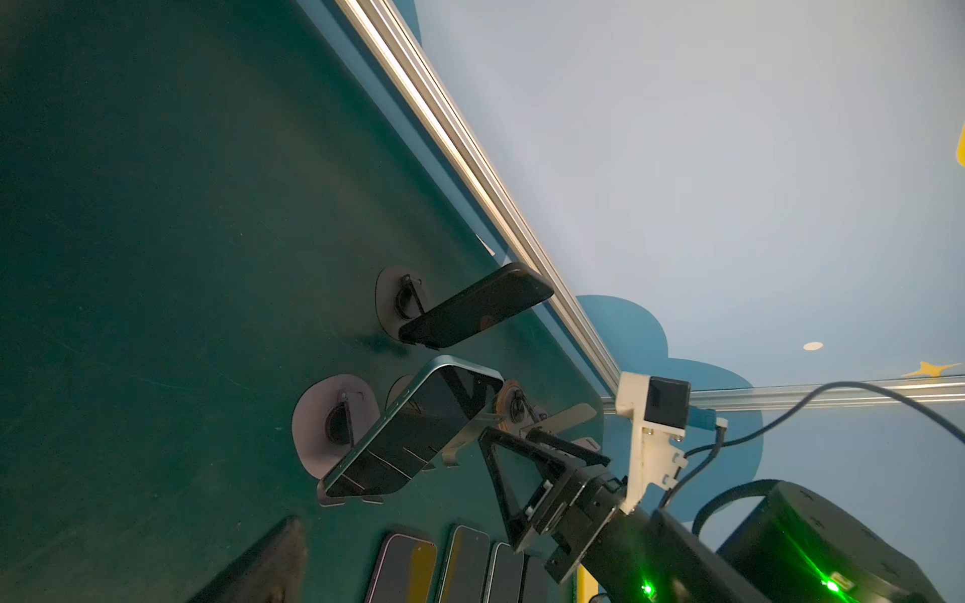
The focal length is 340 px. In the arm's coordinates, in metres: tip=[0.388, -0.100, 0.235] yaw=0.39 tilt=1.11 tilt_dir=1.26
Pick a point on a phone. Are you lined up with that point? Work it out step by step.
Phone: pixel (454, 386)
Where the gripper would land if lowered straight down: (203, 482)
Error right in the image ≈ 0.085 m
Error up in the image ≈ 0.054 m
Image right, in the arm's axes = (cos(yaw), sin(yaw)) = (cos(0.39), sin(0.39)) = (0.925, 0.380)
Image up, in the arm's axes = (-sin(yaw), cos(yaw)) = (-0.380, 0.925)
Move = error right · image right + error up · image up = 0.085 · (0.925, 0.380) + 0.054 · (-0.380, 0.925) = (0.058, 0.082) m
Goal = tip + move = (0.388, -0.100) + (0.058, 0.082) = (0.446, -0.018) m
Distance to move = √(0.058² + 0.082²) = 0.100 m
Lined up (within 0.02 m)? 0.100 ≥ 0.02, so no
